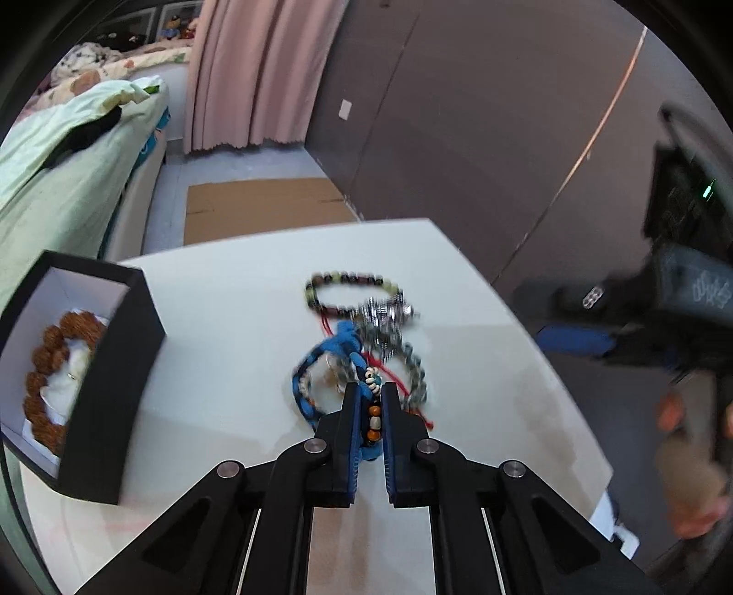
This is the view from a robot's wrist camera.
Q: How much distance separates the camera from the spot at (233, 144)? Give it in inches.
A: 45.8 in
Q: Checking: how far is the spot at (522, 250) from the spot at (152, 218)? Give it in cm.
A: 119.3 cm
